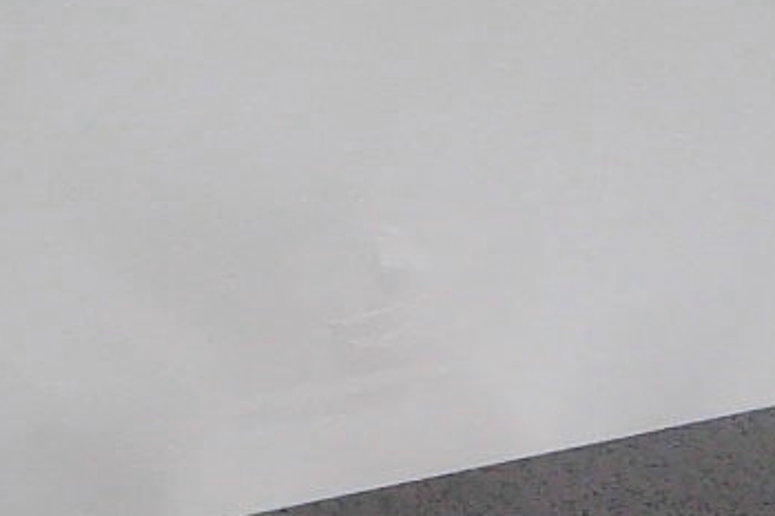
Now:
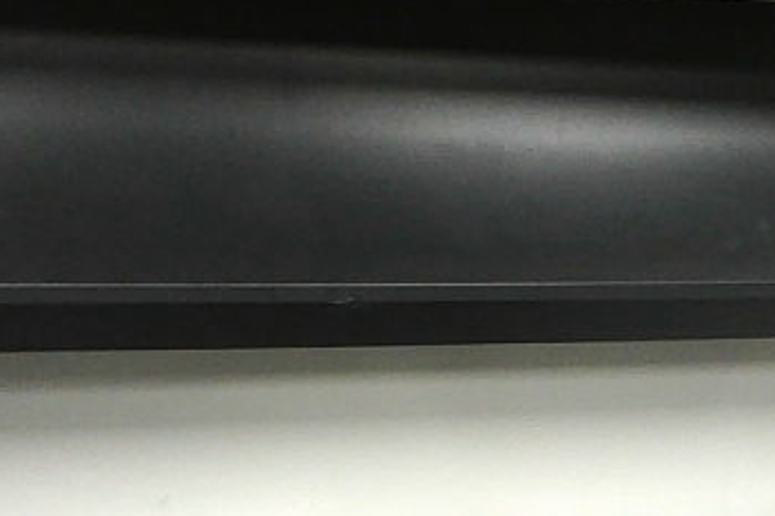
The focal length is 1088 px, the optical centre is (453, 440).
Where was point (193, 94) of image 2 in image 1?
out of view
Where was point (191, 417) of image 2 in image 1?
out of view
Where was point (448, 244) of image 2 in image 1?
out of view
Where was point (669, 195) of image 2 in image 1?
out of view
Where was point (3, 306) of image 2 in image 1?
out of view
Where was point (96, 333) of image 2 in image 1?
out of view
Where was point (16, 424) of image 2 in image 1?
out of view
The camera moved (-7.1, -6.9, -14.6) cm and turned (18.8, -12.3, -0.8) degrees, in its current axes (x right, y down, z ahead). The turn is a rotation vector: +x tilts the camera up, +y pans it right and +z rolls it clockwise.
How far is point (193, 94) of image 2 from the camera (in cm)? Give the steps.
In image 1: out of view, so can't triangulate
Estimated depth: about 36.9 cm
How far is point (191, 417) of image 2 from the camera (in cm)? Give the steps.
In image 1: out of view, so can't triangulate
Estimated depth: about 42.5 cm
